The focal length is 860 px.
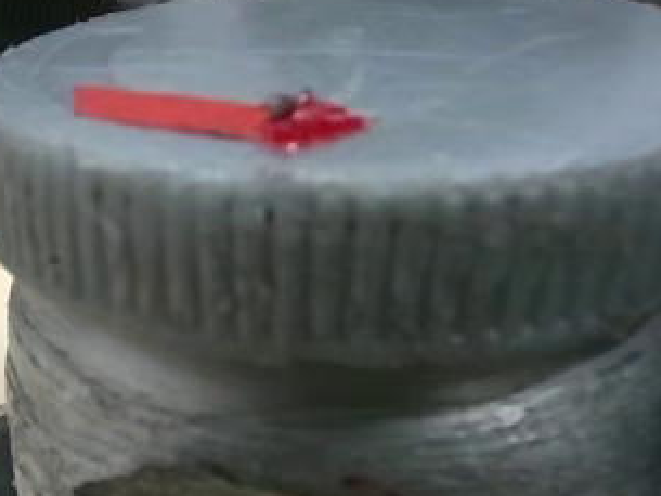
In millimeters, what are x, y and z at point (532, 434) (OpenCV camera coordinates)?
(13, 12, 56)

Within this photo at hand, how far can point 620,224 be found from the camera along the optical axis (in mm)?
53

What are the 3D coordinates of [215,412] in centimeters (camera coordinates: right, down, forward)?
(-0.7, 1.0, 5.3)

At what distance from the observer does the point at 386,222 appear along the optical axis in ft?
0.162

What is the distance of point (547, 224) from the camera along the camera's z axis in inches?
2.00

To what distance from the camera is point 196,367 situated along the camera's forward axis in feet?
0.173

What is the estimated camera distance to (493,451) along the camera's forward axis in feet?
0.182

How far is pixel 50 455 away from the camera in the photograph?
5.6 cm

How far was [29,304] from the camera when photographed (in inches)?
2.22

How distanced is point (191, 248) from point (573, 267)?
0.073 ft

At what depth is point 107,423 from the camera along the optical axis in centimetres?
5.4

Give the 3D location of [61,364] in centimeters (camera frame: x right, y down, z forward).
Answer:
(-1.8, 0.8, 5.5)

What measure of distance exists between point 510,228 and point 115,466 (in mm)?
29

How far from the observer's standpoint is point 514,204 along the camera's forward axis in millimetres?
50
